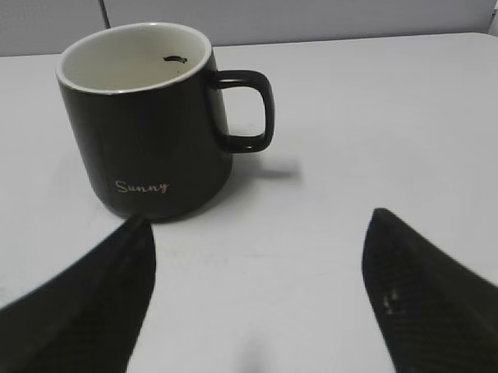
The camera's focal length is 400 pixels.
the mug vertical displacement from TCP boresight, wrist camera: 9 mm up.
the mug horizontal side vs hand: Left.
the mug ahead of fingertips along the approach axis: 87 mm.
